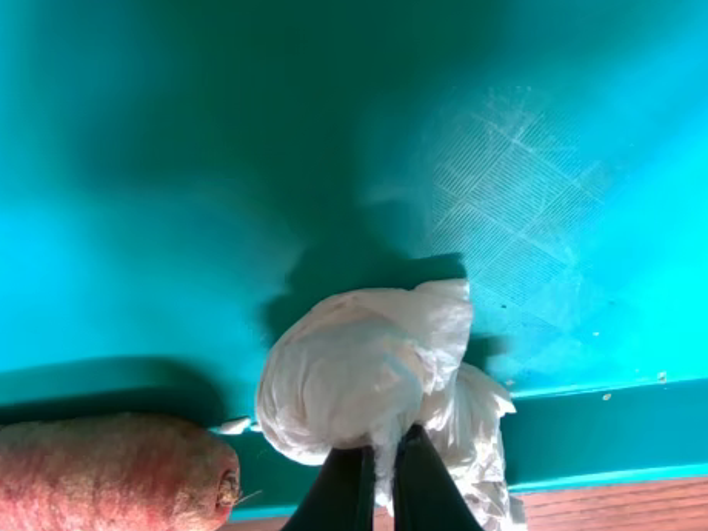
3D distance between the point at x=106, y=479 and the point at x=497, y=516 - 8.0 centimetres
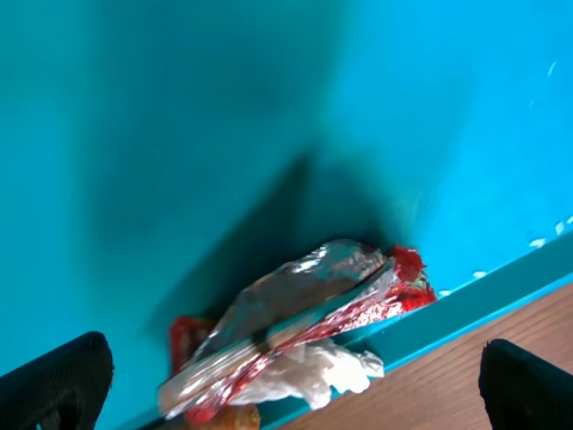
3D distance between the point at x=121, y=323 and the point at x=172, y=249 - 5.7 centimetres
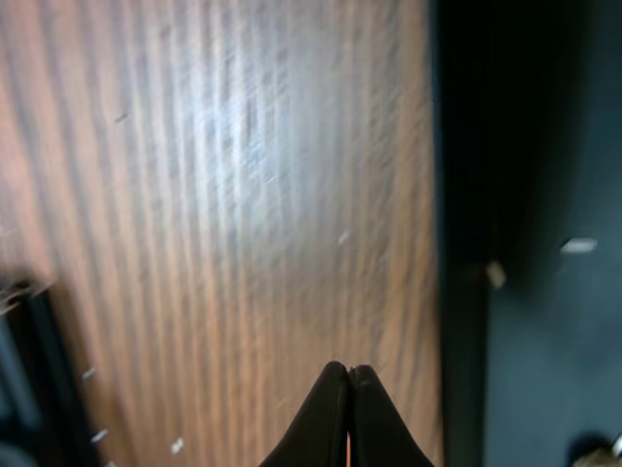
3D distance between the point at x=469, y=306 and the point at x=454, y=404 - 3.4 centimetres
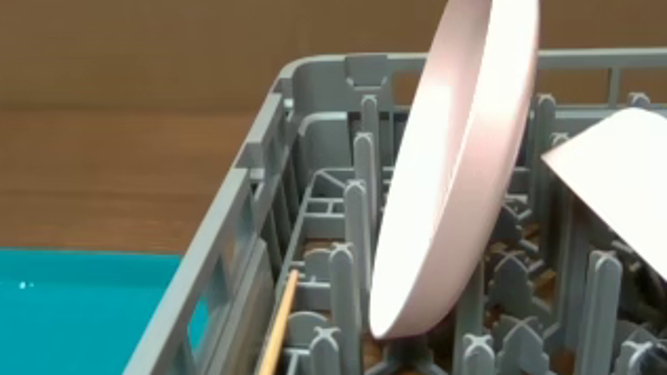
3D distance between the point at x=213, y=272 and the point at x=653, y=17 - 46.0 centimetres
